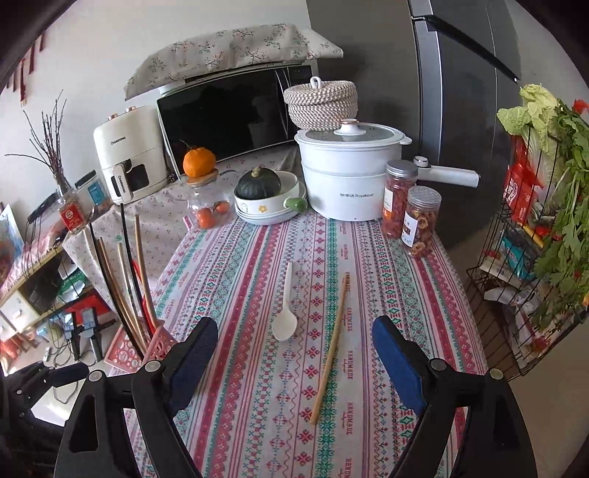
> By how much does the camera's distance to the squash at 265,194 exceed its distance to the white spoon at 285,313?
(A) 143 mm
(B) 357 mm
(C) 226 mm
A
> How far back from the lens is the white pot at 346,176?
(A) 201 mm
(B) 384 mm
B
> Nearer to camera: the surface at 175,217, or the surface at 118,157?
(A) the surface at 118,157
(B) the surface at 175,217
A
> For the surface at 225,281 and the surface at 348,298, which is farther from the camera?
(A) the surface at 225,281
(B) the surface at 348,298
A
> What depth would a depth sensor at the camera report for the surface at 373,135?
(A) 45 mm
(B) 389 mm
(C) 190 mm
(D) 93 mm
B
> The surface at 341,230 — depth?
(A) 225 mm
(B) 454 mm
B
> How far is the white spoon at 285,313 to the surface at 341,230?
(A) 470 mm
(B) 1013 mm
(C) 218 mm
C
